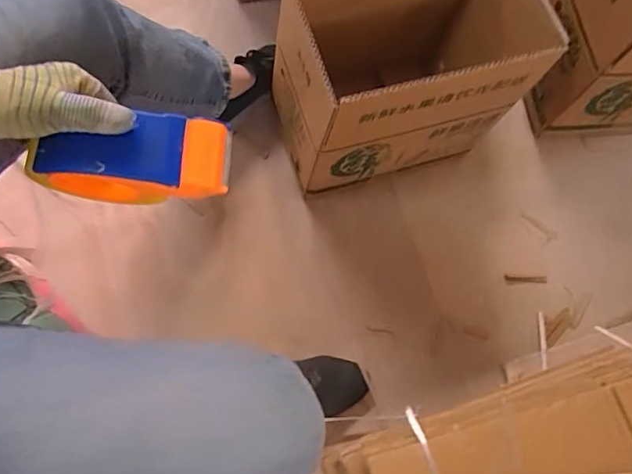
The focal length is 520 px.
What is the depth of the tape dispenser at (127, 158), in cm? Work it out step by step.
Edges: (25, 160), (229, 158)
True size ≈ 17.7 cm
Apparent size = √((229 − 25)² + (160 − 158)²) = 204 px
Depth = focal length × true size ÷ apparent size = 520 × 17.7 ÷ 204 = 45.1 cm
